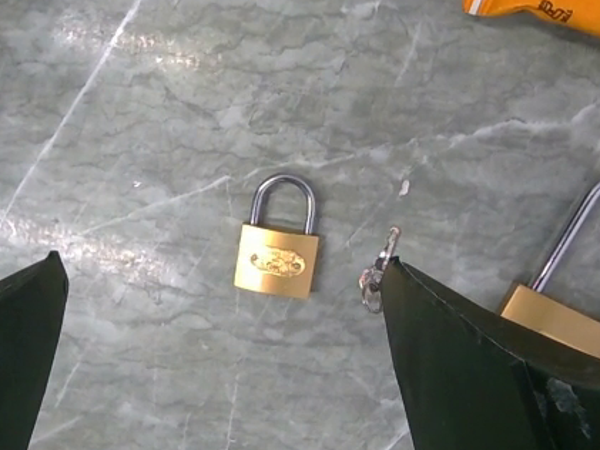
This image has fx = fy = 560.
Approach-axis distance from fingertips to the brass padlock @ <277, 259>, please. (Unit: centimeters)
6.7 cm
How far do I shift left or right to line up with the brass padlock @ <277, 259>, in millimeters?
21 mm to the right
